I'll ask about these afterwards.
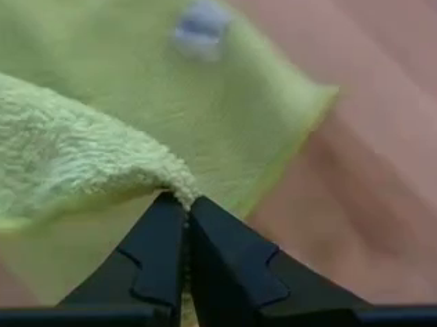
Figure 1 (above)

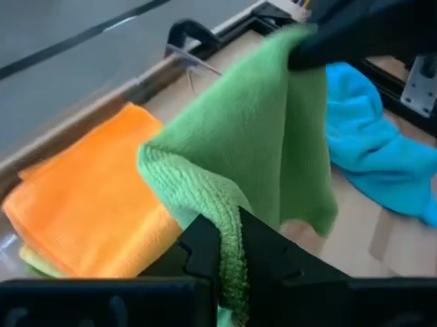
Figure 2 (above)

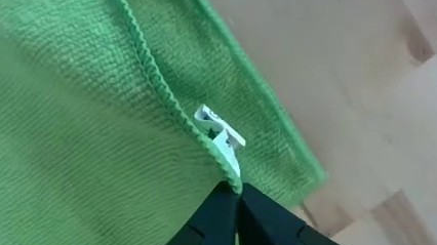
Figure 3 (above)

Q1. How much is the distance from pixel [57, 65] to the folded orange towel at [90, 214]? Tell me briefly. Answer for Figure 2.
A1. My estimate is 155.8 centimeters.

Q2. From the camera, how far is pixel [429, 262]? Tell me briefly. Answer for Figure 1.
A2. It's roughly 20.0 centimeters from the lens.

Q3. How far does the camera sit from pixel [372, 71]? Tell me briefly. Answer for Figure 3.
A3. It's about 14.9 centimeters away.

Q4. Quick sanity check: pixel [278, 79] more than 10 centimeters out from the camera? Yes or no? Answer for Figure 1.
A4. Yes

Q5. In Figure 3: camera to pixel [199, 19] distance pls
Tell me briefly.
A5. 14.3 centimeters from the camera.

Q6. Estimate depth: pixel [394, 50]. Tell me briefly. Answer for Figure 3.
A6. Close to 14.9 centimeters.

